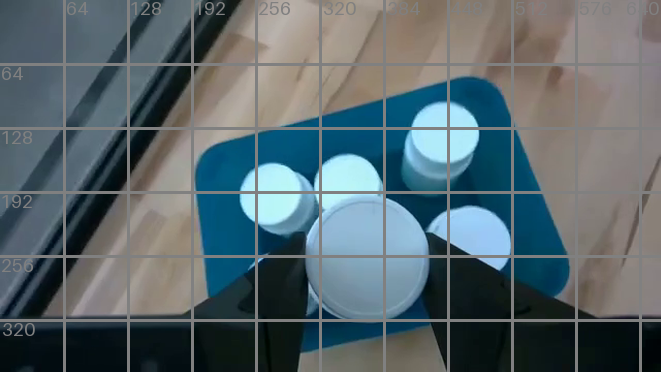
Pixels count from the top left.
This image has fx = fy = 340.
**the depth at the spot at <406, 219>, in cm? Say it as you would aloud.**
Ten centimetres

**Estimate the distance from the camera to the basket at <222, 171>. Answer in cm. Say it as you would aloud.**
Twenty-one centimetres

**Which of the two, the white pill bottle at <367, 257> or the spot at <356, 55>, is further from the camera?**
The spot at <356, 55>

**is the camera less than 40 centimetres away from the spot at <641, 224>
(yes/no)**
Yes

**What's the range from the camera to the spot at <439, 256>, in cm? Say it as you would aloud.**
Nine centimetres

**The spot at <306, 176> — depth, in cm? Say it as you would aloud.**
Twenty-five centimetres

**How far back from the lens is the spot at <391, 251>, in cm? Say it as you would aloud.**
Nine centimetres

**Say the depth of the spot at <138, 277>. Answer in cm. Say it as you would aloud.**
Twenty-six centimetres

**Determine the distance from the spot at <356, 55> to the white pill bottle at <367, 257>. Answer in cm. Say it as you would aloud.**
Twenty-three centimetres

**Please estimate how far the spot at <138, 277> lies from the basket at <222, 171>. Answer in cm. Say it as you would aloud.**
Thirteen centimetres

